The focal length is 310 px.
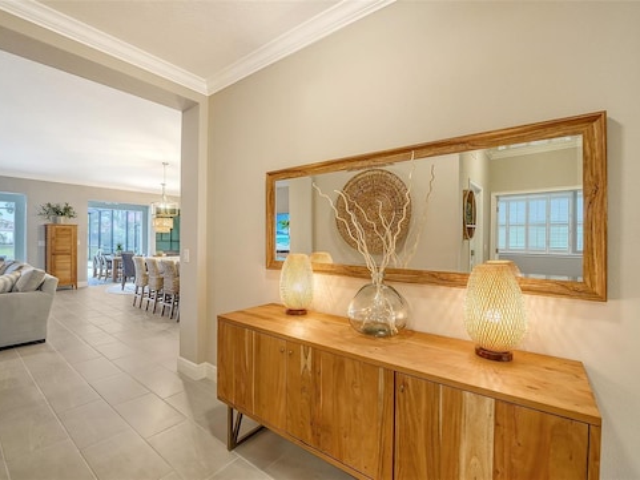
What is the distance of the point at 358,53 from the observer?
184 centimetres

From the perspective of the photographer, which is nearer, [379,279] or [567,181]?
[567,181]

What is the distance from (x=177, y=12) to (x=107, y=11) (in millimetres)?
442

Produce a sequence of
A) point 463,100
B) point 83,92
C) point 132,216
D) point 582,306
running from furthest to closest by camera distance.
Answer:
point 132,216
point 83,92
point 463,100
point 582,306

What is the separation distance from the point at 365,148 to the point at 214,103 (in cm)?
171

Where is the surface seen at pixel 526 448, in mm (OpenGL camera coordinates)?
(638, -645, -939)

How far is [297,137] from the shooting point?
2148mm

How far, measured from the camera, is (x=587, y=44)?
3.87ft

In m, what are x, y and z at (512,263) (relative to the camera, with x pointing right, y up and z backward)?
(0.83, -0.10, -1.31)

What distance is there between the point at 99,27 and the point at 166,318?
161 inches

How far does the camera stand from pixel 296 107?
2154mm

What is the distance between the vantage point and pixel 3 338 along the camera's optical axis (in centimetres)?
346

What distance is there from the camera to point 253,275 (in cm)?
243

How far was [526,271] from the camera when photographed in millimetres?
1305

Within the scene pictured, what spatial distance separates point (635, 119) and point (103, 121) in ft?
16.1

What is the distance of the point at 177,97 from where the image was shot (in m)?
2.68

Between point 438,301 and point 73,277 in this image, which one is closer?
point 438,301

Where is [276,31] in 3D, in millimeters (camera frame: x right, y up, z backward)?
(-298, 1427, -2088)

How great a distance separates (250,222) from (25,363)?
2876 millimetres

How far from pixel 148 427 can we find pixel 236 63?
278 centimetres

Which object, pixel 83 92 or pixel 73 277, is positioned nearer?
pixel 83 92

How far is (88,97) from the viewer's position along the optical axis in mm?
3237

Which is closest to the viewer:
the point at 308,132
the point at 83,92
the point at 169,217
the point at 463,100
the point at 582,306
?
the point at 582,306
